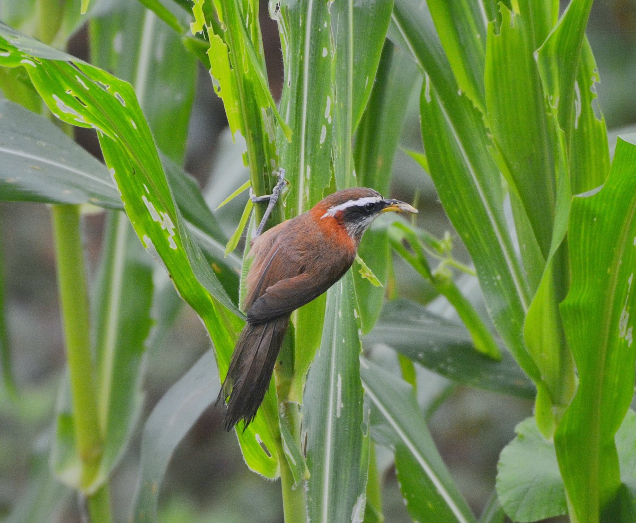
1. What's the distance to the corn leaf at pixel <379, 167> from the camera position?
roughly 0.743 metres
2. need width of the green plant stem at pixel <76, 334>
roughly 0.018 metres
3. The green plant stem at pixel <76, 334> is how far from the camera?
roughly 0.786 metres
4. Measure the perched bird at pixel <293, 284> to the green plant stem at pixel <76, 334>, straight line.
roughly 0.249 metres
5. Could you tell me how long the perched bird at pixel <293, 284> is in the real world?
roughly 0.176 metres
